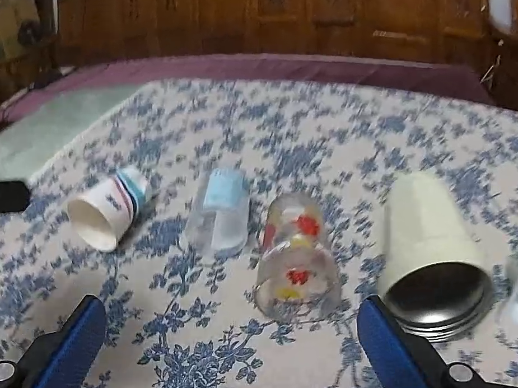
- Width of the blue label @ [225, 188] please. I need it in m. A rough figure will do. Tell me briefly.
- For the blue label @ [225, 188], the width is 0.04 m.
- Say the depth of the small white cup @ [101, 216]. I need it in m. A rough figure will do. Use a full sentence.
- The picture puts the small white cup @ [101, 216] at a depth of 0.34 m.
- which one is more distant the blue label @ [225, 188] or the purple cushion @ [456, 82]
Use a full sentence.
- Of the blue label @ [225, 188] and the purple cushion @ [456, 82], the camera is farther from the purple cushion.
